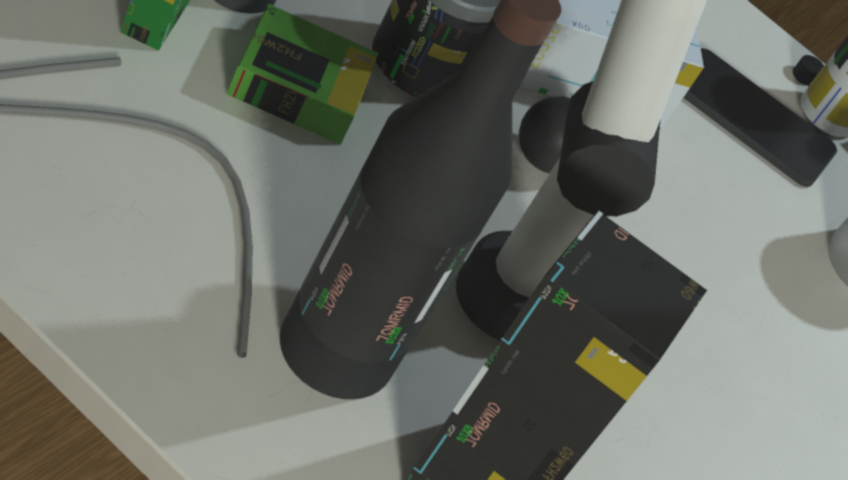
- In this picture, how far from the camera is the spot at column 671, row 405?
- ~111.0 centimetres
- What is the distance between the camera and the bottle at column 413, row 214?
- ~89.0 centimetres
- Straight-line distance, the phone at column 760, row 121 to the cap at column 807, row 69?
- ~9.3 centimetres
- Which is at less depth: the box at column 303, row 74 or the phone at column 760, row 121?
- the box
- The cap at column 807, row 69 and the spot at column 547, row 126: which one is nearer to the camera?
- the spot at column 547, row 126
